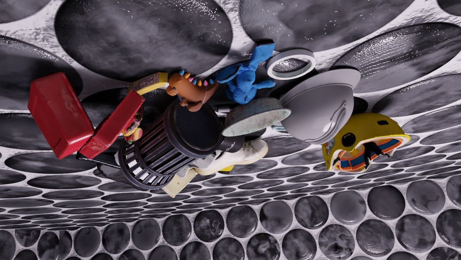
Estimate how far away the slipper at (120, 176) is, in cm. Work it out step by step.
Opposite edges: (99, 171), (147, 189)
Actual span across the line of sight ≈ 17.8 cm
Span in the image = sqrt((147 - 99)^2 + (189 - 171)^2) = 51 px
Focal length ≈ 330 px
Distance from the camera = focal length * actual span / span in the image = 330 * 17.8 / 51 = 115.2 cm
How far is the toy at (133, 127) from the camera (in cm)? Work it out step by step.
Opposite edges: (143, 108), (122, 135)
Actual span across the line of sight ≈ 7.5 cm
Span in the image = sqrt((143 - 122)^2 + (135 - 108)^2) = 34 px
Distance from the camera = focal length * actual span / span in the image = 330 * 7.5 / 34 = 72.8 cm
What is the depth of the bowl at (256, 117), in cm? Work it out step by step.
Opposite edges: (222, 135), (288, 108)
Actual span across the line of sight ≈ 15.3 cm
Span in the image = sqrt((288 - 222)^2 + (135 - 108)^2) = 71 px
Distance from the camera = focal length * actual span / span in the image = 330 * 15.3 / 71 = 71.1 cm
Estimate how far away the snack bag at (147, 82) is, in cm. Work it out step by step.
Opposite edges: (128, 92), (167, 76)
Actual span across the line of sight ≈ 8.2 cm
Span in the image = sqrt((167 - 128)^2 + (92 - 76)^2) = 42 px
Distance from the camera = focal length * actual span / span in the image = 330 * 8.2 / 42 = 64.4 cm
